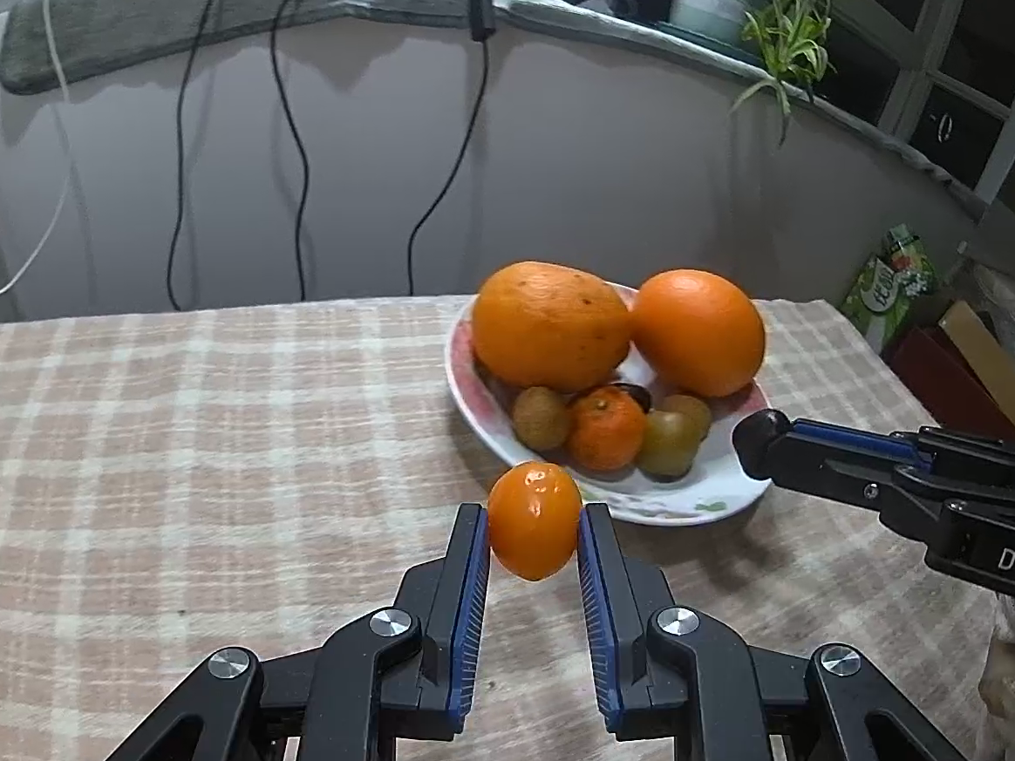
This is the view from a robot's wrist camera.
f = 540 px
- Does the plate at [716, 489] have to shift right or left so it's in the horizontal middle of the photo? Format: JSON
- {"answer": "left"}
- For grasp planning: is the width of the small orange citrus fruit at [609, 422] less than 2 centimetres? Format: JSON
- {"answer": false}
